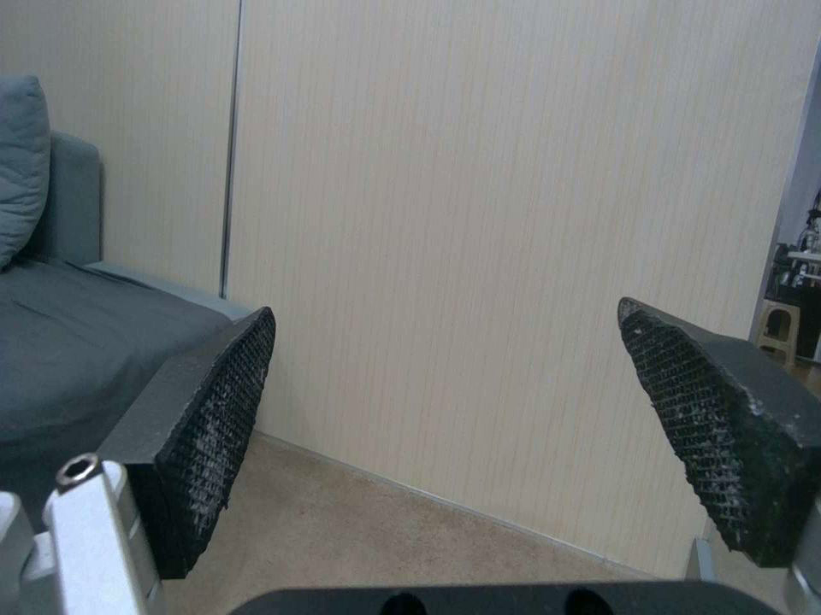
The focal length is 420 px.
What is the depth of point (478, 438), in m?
1.075
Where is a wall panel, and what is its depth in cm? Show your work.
Pixel: (512, 213)
Edges: (230, 261), (756, 288)
Apparent size = √((756 − 230)² + (288 − 261)²) = 527 px
Physical size ≈ 128.3 cm
Depth = focal length × physical size / apparent size = 420 × 128.3 / 527 = 102.3 cm
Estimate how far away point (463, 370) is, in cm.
106.2
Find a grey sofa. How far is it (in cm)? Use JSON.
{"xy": [77, 358], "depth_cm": 71.5}
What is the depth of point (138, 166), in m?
1.218
